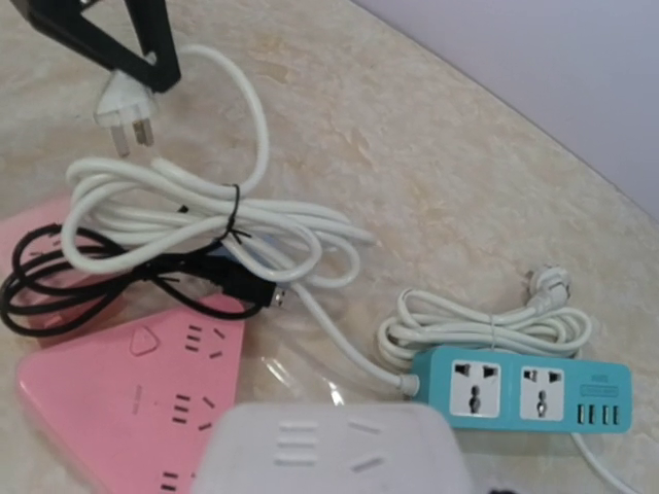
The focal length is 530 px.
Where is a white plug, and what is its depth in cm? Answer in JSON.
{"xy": [127, 103], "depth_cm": 25.2}
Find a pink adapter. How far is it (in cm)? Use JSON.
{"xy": [129, 396], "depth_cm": 25.6}
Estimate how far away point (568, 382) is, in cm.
33.1
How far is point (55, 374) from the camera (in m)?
0.245
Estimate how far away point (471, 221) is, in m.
0.447
